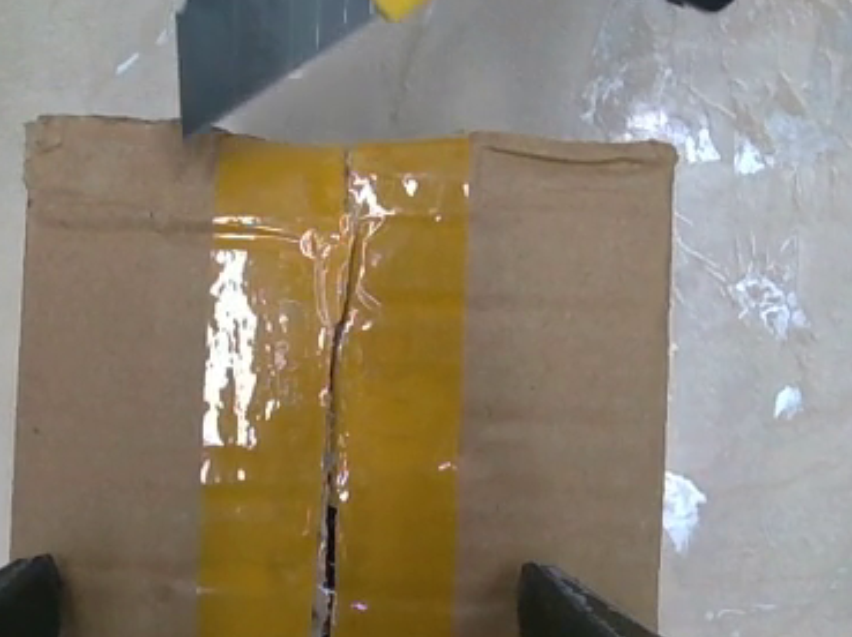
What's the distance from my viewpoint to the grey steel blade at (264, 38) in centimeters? 13.6 cm
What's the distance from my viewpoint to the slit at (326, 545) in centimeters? 14.8 cm
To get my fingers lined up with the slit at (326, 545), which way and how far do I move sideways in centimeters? 0.7 cm right
